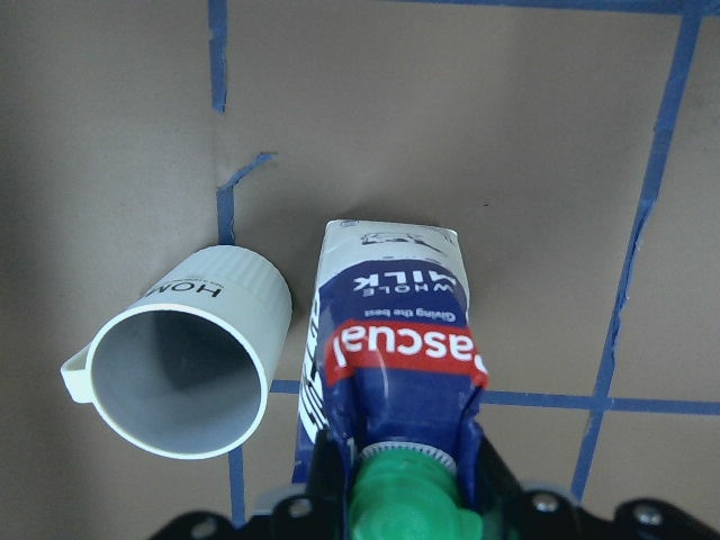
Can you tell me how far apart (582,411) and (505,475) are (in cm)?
25.1

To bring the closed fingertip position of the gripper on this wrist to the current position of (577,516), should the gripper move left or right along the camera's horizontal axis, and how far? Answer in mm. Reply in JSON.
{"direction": "right", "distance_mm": 34}

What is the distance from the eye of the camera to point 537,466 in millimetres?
363

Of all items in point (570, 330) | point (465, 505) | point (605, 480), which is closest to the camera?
point (465, 505)

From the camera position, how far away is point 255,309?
0.26m

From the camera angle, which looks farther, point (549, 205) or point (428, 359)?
point (549, 205)

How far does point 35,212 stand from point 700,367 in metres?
0.42

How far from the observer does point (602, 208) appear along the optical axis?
301 mm

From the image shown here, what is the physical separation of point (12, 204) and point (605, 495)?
0.43m

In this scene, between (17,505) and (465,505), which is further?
(17,505)

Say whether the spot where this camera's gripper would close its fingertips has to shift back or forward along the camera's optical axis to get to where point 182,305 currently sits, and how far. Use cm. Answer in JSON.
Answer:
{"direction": "forward", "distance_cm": 6.6}

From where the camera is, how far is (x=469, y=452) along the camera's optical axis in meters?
0.14

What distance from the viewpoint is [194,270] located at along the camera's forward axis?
0.27 meters

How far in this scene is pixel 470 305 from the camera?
0.32 meters

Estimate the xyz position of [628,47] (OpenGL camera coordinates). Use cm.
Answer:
(13.9, 11.6, -27.2)

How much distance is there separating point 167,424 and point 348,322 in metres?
0.15

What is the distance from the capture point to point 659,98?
0.919 ft

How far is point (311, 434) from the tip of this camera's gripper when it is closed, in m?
0.05

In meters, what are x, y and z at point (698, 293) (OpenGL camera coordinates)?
(0.204, -0.014, -0.317)

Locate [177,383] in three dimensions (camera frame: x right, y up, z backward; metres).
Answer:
(-0.104, -0.064, -0.295)

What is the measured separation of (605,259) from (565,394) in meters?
0.09

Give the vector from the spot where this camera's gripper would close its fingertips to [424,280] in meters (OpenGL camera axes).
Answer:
(0.011, 0.054, -0.029)

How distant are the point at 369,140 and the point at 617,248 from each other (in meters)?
0.16

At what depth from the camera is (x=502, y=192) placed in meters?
0.30

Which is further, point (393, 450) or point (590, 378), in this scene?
point (590, 378)

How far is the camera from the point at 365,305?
0.18 m

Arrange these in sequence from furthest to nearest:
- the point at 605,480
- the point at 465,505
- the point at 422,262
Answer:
the point at 605,480
the point at 422,262
the point at 465,505
